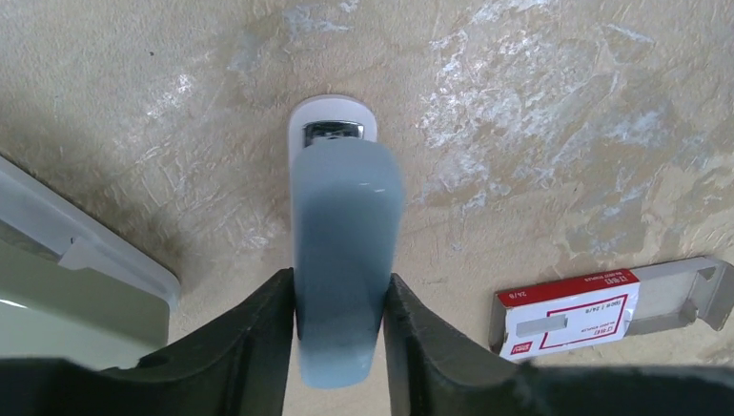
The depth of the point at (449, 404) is 1.9 inches.
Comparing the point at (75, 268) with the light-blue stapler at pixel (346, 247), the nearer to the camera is the light-blue stapler at pixel (346, 247).
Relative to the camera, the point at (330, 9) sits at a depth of 4.9 inches.
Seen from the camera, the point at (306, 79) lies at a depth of 5.3 inches.
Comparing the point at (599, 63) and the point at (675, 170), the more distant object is the point at (675, 170).
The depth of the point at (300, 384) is 8.2 inches.
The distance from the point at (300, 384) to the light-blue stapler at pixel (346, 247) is 5.2 inches.
